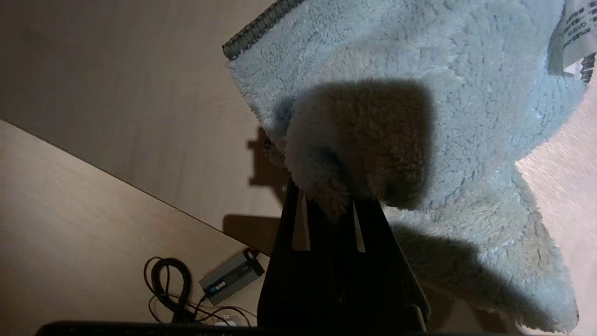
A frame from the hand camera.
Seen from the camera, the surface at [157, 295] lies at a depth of 108.1 cm.
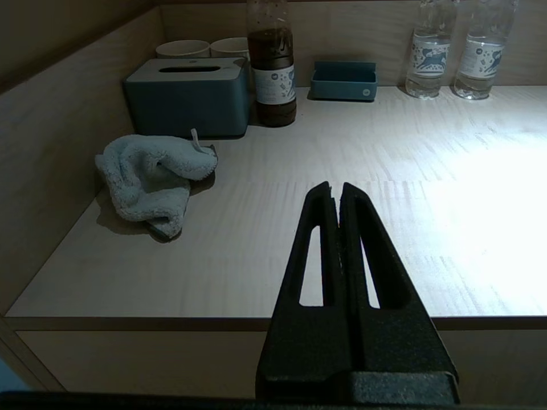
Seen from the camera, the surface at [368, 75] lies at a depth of 65.0 cm.
